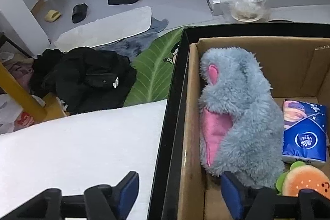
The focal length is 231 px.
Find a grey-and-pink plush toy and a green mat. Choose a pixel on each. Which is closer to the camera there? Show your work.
Grey-and-pink plush toy: pixel (242, 116), depth ~ 17.4 cm
Green mat: pixel (153, 69), depth ~ 100.6 cm
Depths: 17.4 < 100.6
Closer: grey-and-pink plush toy
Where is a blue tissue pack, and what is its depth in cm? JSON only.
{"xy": [304, 131], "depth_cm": 21.2}
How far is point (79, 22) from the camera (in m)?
1.458
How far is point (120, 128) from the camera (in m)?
0.306
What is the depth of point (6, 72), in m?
0.725
